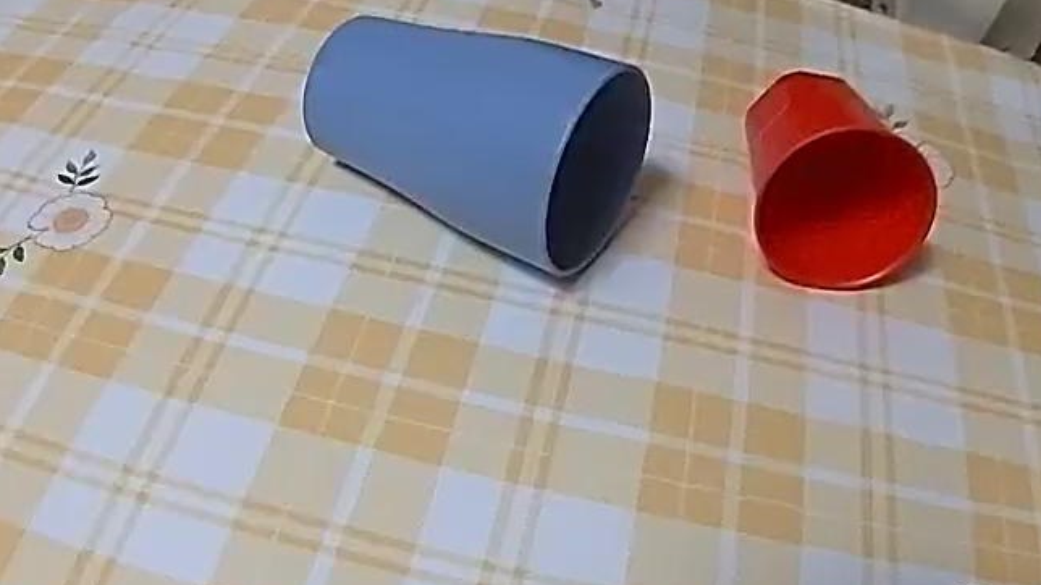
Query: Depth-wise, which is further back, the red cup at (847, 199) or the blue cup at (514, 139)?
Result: the red cup
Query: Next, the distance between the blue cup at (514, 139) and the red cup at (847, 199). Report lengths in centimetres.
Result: approx. 14.3 centimetres
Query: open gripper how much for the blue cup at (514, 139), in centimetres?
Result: approx. 6.3 centimetres
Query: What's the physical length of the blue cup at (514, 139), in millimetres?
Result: approx. 120 millimetres
